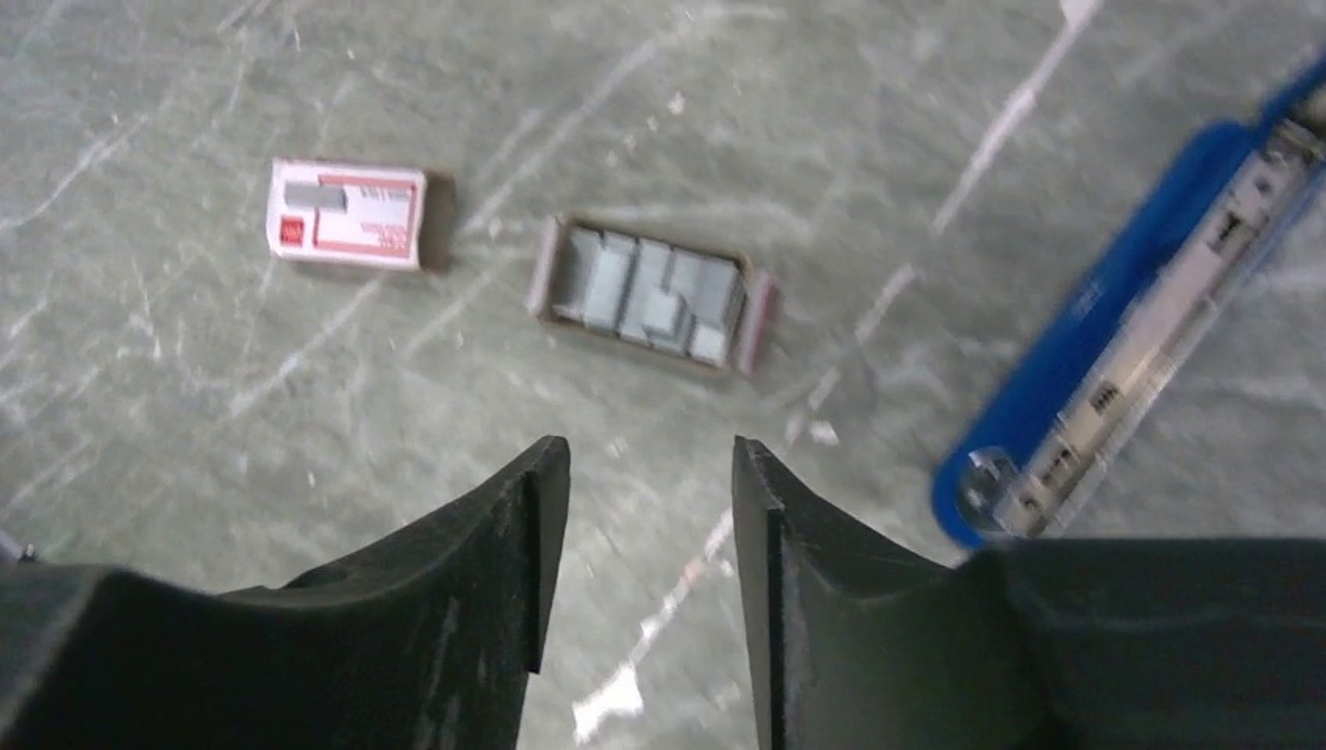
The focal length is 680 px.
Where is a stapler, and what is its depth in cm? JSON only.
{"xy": [1150, 322], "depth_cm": 19.1}
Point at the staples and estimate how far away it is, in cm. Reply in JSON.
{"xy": [649, 294], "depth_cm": 23.9}
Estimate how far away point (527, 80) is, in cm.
25.6
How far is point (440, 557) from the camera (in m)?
0.08
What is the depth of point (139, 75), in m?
0.29
